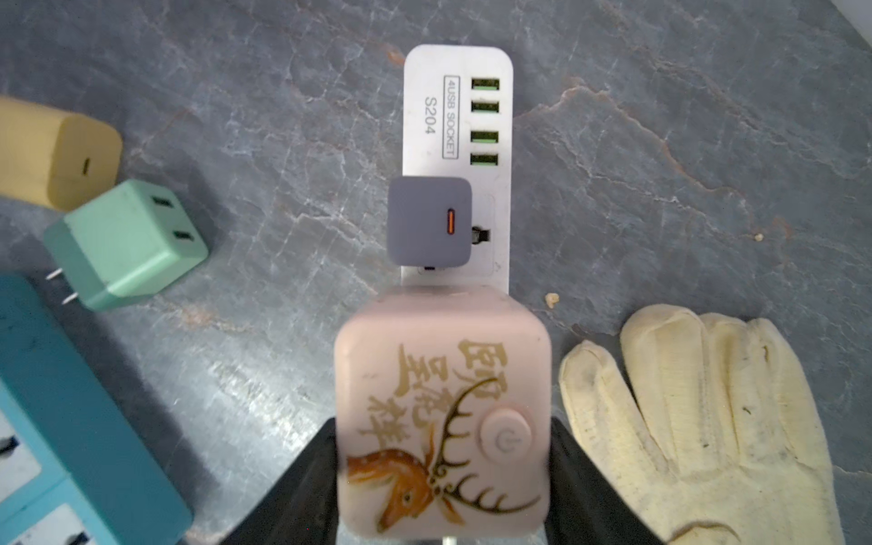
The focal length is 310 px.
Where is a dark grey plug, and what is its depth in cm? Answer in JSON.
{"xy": [428, 201], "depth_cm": 10.4}
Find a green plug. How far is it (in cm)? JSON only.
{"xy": [125, 243], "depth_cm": 13.3}
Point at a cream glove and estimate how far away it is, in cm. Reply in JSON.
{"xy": [713, 457], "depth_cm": 16.3}
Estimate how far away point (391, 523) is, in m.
0.075
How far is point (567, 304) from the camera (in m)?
0.167
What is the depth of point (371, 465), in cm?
7.6
